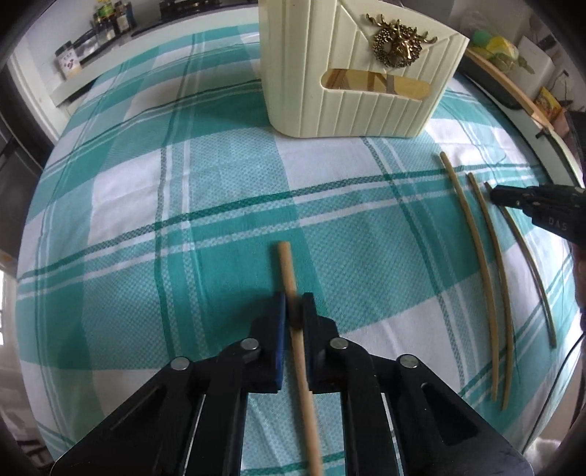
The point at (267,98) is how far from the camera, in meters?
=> 0.169 m, roughly.
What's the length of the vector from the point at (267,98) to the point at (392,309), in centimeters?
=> They're about 19.2 cm apart.
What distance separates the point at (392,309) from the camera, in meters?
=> Looks like 0.125 m.
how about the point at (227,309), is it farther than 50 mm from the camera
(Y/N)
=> Y
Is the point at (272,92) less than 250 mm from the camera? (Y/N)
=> Y
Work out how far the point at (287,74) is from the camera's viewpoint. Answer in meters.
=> 0.122 m.
